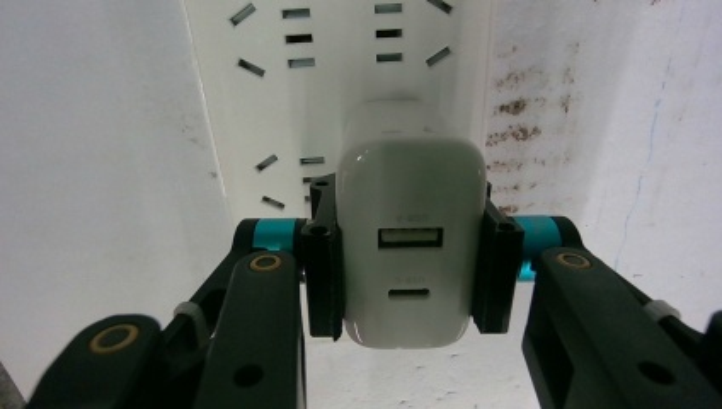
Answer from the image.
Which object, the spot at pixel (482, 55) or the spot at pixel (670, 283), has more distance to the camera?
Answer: The spot at pixel (670, 283)
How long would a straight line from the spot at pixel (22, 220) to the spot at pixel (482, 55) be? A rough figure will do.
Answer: 18 centimetres
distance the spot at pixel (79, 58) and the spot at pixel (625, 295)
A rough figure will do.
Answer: 17 centimetres
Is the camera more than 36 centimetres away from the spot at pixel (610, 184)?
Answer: No
